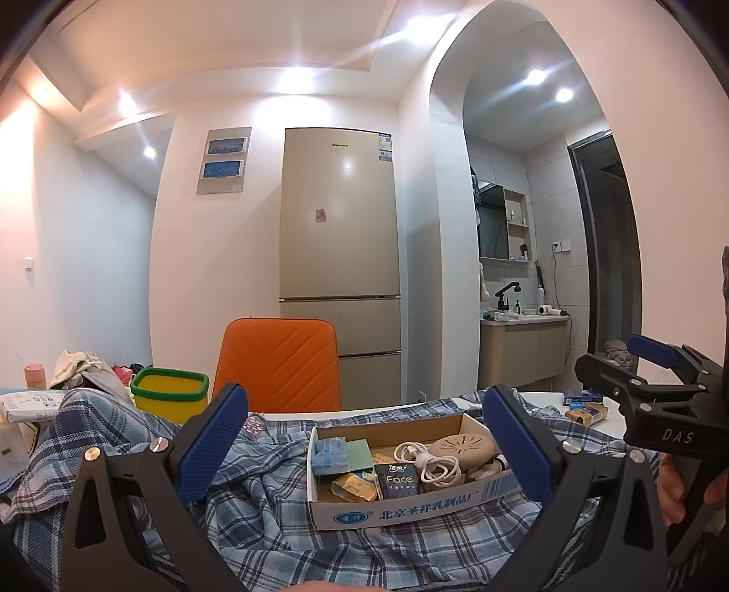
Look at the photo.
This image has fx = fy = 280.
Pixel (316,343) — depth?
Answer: The camera is separated from pixel (316,343) by 0.71 metres.
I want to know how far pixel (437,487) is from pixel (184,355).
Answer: The segment joining pixel (437,487) and pixel (184,355) has a length of 1.71 metres.
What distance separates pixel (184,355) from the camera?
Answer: In camera coordinates, pixel (184,355) has a depth of 1.46 metres.
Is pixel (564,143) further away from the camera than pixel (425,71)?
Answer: Yes.
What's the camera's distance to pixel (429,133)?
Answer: Along the camera's viewing axis, pixel (429,133) is 1.35 metres out.
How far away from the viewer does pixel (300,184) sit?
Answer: Pixel (300,184) has a depth from the camera of 1.11 metres.
